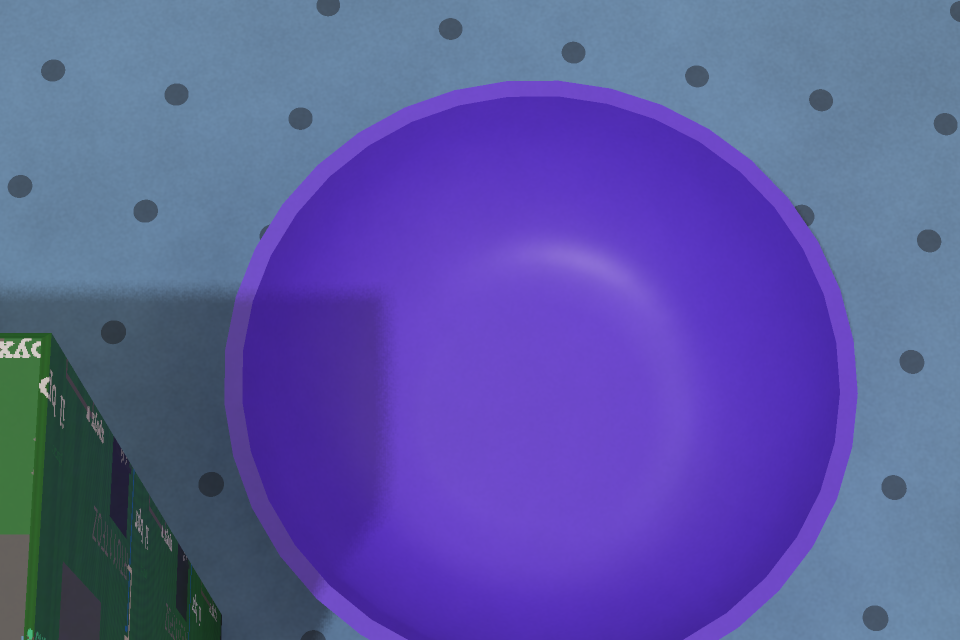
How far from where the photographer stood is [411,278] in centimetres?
37.7

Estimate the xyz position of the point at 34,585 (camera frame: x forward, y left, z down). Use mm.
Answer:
(192, 42, 25)

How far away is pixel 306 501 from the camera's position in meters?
0.353

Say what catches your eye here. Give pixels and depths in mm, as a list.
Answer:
- bowl (540, 374): 375 mm

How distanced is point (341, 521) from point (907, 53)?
144 millimetres

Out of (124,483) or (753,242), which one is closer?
(124,483)

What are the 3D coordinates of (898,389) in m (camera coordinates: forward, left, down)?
(0.379, -0.077, 0.013)

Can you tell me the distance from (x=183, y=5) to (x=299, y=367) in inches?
3.25

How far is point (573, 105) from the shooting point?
36.3cm

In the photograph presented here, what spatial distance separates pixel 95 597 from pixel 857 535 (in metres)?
0.182

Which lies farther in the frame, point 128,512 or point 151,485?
point 151,485

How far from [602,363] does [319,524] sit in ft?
0.202

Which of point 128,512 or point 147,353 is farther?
point 147,353

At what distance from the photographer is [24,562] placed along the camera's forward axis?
0.631 feet

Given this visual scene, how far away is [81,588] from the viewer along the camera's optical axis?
21.7 centimetres

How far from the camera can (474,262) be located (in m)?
0.379

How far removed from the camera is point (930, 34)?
0.401m

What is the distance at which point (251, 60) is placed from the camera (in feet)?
1.299
